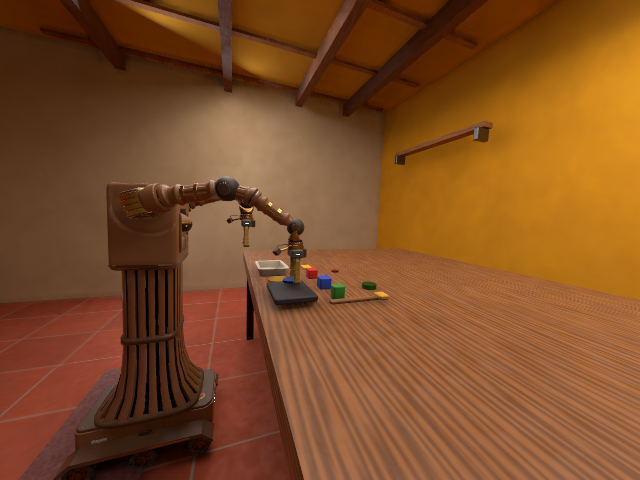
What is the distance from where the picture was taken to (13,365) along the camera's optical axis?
1639 millimetres

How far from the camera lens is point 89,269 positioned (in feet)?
9.503

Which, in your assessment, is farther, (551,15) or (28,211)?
(28,211)

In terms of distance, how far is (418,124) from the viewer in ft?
10.980

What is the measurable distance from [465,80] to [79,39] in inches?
168.35

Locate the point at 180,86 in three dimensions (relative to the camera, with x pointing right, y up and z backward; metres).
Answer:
(-1.806, 1.987, -3.015)

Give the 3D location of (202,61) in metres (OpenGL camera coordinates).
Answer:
(-1.443, 2.192, -2.860)

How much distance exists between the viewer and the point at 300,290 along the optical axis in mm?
902

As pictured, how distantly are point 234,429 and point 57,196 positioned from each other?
3368 millimetres

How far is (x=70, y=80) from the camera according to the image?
2.650 meters

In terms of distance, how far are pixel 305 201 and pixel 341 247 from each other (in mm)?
1020

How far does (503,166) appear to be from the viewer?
2.294 metres

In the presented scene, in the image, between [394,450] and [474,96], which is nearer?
[394,450]

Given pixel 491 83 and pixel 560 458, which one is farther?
pixel 491 83

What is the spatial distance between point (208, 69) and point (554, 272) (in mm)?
4265

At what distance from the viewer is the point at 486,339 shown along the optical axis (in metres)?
0.663

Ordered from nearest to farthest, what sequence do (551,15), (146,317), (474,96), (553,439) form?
1. (553,439)
2. (146,317)
3. (551,15)
4. (474,96)

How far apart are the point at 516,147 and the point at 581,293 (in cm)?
163.1

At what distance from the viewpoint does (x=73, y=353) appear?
1.799 metres

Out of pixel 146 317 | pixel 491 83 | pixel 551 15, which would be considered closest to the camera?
pixel 146 317

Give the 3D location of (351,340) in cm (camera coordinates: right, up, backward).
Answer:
(8.5, -27.1, -62.9)

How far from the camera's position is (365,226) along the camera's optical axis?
4.200 meters

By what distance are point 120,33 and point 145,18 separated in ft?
1.533
